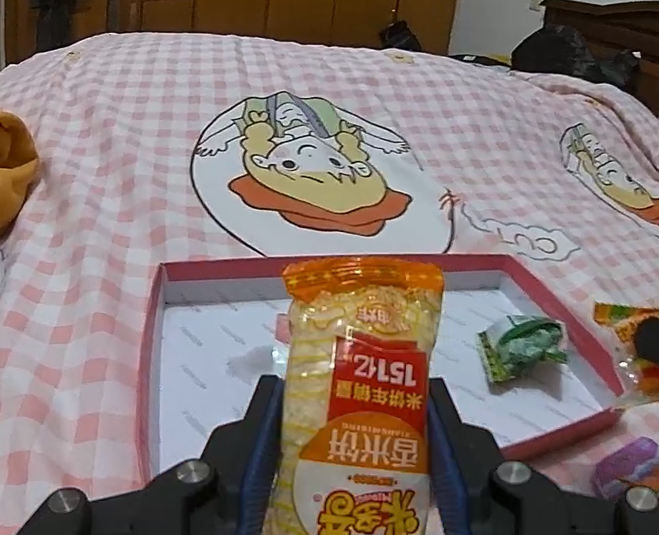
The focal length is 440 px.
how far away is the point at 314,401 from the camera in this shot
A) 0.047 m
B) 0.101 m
B
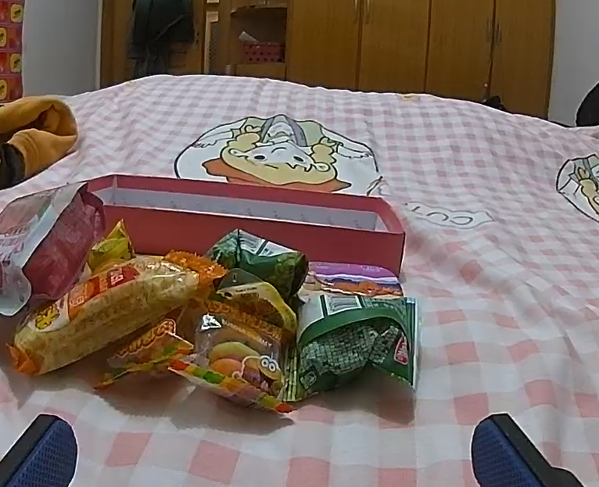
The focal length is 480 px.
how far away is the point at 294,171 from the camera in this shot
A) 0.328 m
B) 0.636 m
B
